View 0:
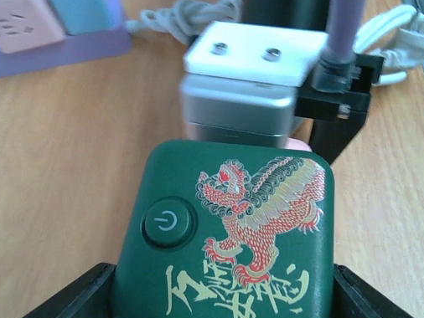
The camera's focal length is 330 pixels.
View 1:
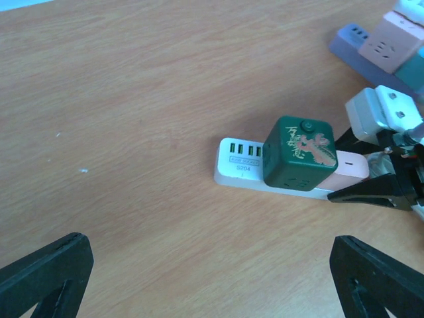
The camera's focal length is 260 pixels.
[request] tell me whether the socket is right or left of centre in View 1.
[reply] right
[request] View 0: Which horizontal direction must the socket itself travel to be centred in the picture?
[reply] right
